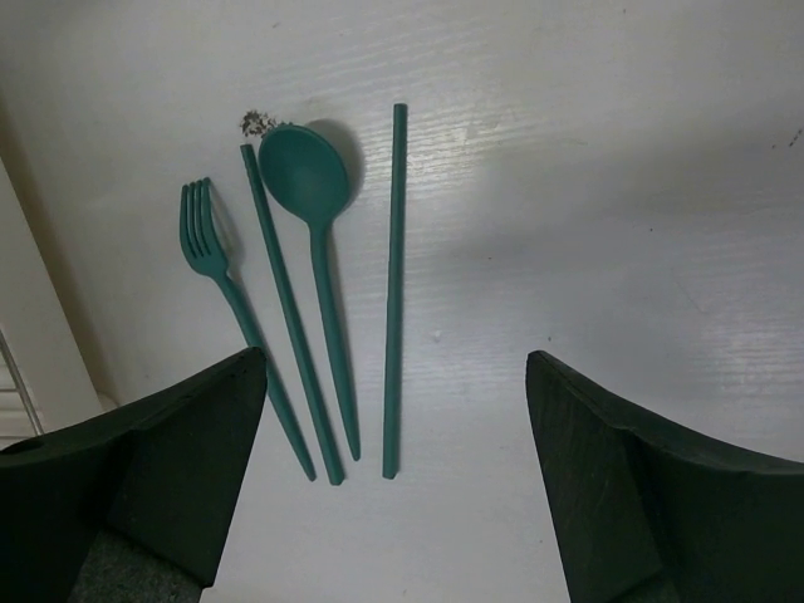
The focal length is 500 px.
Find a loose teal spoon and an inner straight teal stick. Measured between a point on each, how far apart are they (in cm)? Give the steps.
Loose teal spoon: pixel (307, 176), depth: about 21.4 cm
Inner straight teal stick: pixel (297, 346), depth: about 25.7 cm
Gap across the image: about 7.9 cm
Depth gap = 25.7 - 21.4 = 4.3 cm
Distance = sqrt(gap across the image^2 + depth gap^2) = sqrt(7.9^2 + 4.3^2) = 9.0 cm
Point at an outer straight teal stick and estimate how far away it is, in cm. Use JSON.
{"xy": [395, 288], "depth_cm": 23.0}
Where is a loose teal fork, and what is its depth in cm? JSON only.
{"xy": [202, 234], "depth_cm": 24.4}
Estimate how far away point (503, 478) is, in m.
0.249
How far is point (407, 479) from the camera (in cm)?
26.9
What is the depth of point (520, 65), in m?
0.185
